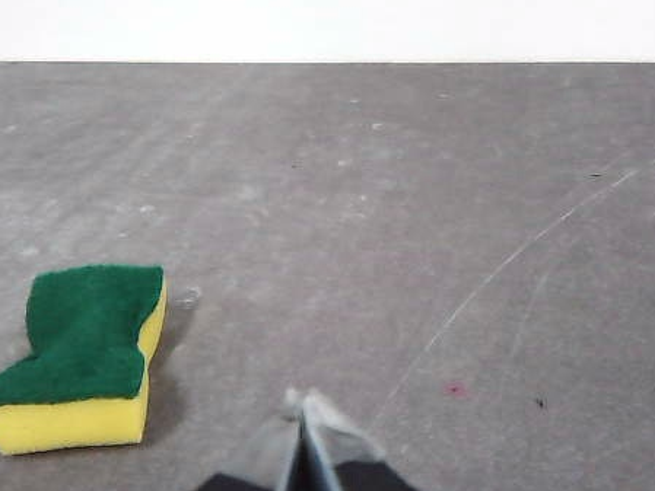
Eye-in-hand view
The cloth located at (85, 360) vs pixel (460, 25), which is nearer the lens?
cloth located at (85, 360)
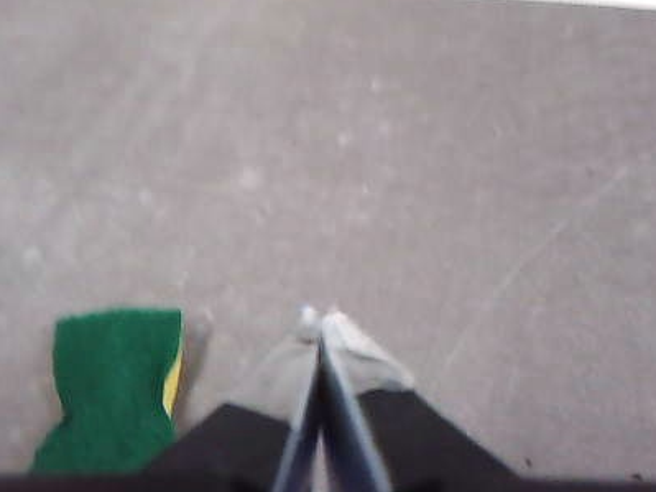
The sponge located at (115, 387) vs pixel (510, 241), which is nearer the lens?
sponge located at (115, 387)
